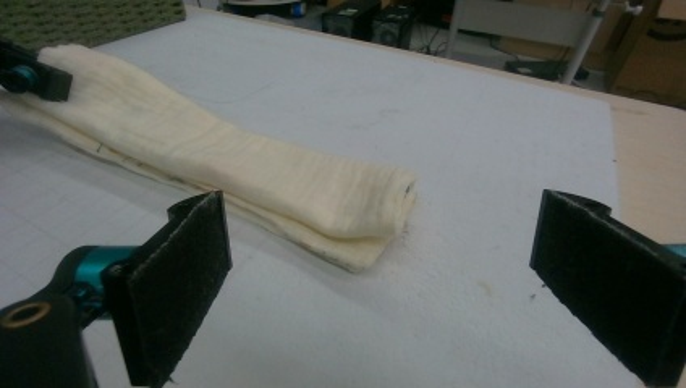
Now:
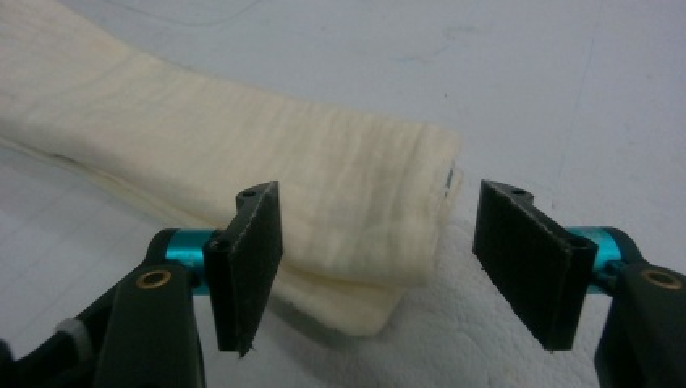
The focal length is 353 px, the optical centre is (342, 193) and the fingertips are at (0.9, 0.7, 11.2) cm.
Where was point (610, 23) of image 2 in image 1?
[480, 109]
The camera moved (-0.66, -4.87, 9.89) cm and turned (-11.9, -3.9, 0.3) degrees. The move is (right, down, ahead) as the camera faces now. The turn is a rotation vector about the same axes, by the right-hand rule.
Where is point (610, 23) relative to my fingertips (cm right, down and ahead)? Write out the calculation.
In image 1: (480, 109)
Lens distortion: small
Corrected for the turn = (480, 109) rotated by (11.9, 3.9, -0.3) degrees = (520, 21)
Parallax in x = 520 - 610 = -90 px
Pixels from centre = 520 - 342 = 178 px
Depth = (focal length * move right - pixels from centre * move ahead) / parallax = (353 * (-0.66) - 178 * 9.89) / (-90) = (-232.98 - 1760.42) / (-90) = -1993.4 / (-90) = 22.1 cm
Right of the camera ≈ 17.0 cm
Down from the camera ≈ -10.8 cm
From the fingertips = (right, down, depth) - fingertips = (17.0, -10.8, 22.1) - (0.9, 0.7, 11.2) = (16.1, -11.5, 10.9) cm
If I closed now, would that point be between the fingertips? no
